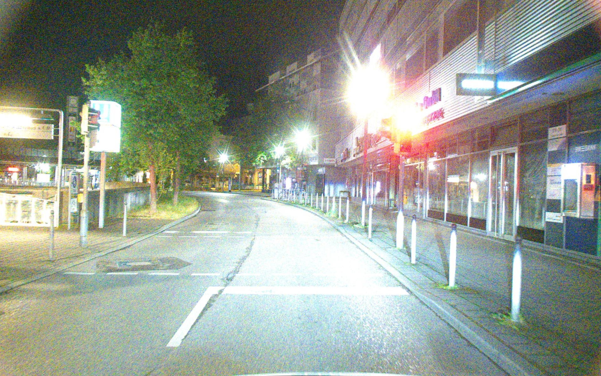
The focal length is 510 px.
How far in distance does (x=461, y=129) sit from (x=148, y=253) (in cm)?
1105

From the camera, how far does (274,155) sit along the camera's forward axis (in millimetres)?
53185

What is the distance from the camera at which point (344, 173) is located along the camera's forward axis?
5512 centimetres

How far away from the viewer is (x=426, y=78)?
57.1ft

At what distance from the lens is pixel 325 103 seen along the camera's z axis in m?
53.9

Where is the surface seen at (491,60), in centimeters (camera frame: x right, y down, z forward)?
(439, -281, 1192)

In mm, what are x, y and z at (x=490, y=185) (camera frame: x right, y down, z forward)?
(5553, 21, 15206)

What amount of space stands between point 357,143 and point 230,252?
21.4m

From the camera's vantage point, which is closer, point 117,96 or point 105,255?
point 105,255

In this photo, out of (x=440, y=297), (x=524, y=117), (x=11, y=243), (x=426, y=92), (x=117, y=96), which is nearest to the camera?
(x=440, y=297)

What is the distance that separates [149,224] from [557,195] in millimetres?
12670

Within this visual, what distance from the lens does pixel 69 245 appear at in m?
11.7

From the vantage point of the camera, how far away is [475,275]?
326 inches

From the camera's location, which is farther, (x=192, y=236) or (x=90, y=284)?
(x=192, y=236)

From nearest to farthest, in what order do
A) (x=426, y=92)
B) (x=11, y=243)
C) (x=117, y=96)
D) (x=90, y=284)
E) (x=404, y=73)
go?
(x=90, y=284) → (x=11, y=243) → (x=426, y=92) → (x=117, y=96) → (x=404, y=73)

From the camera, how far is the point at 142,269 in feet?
29.4

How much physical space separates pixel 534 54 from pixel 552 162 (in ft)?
9.86

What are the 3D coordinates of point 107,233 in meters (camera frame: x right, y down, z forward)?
(-5.72, 1.34, 14.58)

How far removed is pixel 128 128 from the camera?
20.1m

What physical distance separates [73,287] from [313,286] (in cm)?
355

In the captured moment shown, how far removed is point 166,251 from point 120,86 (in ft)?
33.1

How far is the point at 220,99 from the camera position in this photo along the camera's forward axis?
2995cm
